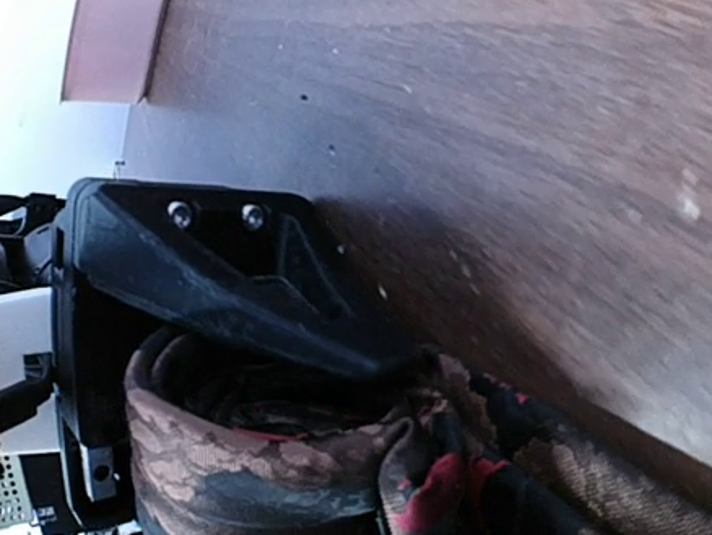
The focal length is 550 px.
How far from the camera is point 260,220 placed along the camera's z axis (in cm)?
14.0

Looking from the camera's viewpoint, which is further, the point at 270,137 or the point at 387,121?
the point at 270,137

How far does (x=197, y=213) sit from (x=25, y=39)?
0.641m

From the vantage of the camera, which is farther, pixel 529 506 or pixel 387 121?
pixel 387 121

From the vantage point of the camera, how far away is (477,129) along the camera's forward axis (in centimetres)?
9.9

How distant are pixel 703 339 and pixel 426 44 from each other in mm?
83

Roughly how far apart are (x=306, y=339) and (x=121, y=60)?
45.2cm

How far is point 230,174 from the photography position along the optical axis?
0.230 meters

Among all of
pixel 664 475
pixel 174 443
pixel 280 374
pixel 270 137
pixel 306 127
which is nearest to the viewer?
pixel 664 475

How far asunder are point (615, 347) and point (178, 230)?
0.088 m

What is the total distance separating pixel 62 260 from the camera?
0.445ft

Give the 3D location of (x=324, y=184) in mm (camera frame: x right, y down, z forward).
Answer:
(-9, -23, 153)

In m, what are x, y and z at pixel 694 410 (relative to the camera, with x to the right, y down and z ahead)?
(0.044, 0.020, 0.061)

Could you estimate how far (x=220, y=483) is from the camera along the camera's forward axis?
0.085 metres

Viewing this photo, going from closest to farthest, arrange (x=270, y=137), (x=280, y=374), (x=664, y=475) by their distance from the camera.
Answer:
(x=664, y=475) < (x=280, y=374) < (x=270, y=137)

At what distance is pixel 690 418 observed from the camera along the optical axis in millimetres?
62

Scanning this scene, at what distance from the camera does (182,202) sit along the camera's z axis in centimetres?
12.8

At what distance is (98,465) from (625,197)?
156 mm

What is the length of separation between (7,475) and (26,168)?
1.635ft

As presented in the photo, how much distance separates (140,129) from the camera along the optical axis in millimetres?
503

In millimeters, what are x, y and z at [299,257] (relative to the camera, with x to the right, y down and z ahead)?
(-14, -2, 135)

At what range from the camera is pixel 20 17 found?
1.812 feet

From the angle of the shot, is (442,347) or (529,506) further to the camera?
(442,347)
